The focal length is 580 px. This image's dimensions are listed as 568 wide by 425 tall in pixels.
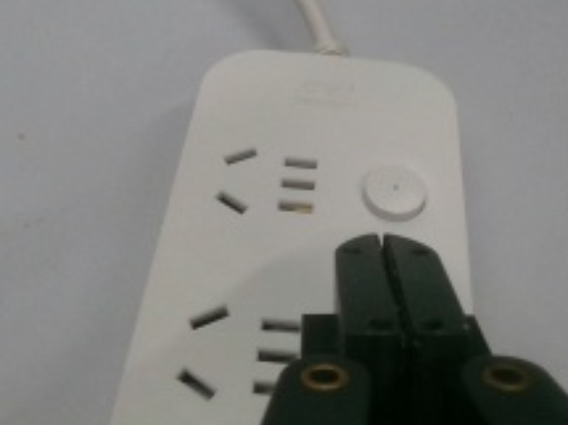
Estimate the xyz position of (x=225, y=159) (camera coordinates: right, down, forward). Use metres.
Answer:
(-0.013, -0.012, 0.138)

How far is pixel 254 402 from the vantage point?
0.104 meters

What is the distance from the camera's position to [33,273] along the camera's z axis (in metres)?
0.154

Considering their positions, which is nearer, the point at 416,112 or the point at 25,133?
the point at 416,112

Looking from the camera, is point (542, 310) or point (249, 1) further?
point (249, 1)

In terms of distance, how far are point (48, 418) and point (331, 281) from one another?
0.239 feet

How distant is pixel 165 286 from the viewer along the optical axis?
0.386ft

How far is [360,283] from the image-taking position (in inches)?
3.43

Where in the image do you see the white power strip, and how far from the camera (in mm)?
(302,241), 124 mm

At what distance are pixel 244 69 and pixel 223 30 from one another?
0.065m

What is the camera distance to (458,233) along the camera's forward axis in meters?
0.126

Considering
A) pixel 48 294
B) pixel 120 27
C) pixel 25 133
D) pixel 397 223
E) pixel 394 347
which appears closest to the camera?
pixel 394 347

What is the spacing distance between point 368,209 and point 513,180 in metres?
0.069

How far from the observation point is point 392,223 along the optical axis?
0.128 meters

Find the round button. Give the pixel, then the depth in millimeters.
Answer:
(392, 191), 130 millimeters

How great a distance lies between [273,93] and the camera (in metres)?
0.150

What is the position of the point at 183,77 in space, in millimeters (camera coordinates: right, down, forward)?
(-33, -45, 198)

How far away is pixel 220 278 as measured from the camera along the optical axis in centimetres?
11.9

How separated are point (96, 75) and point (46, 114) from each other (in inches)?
0.88
